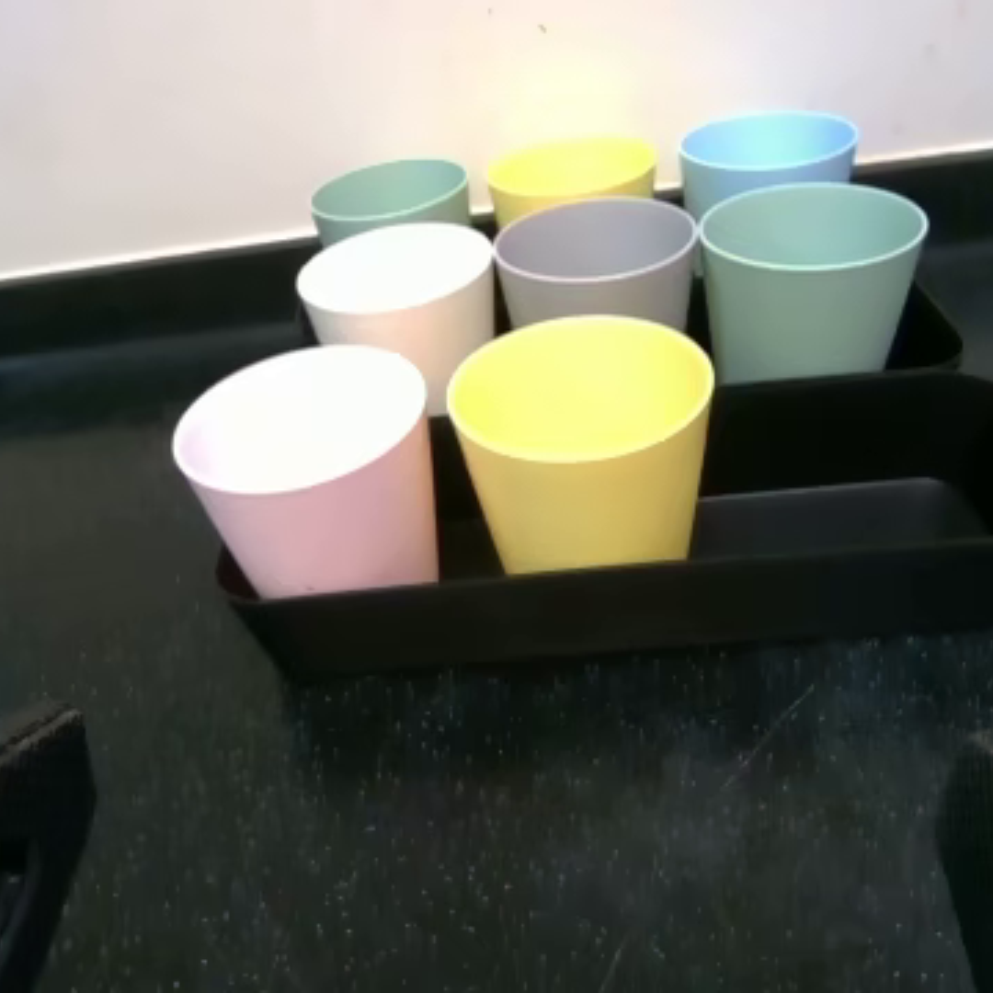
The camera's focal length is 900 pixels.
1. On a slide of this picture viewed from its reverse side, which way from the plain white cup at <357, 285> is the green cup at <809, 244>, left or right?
left
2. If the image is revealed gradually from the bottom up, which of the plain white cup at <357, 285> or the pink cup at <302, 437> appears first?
the pink cup
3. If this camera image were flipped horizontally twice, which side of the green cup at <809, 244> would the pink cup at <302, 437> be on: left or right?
left
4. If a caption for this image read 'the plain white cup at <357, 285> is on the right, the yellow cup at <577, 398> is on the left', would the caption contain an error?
yes
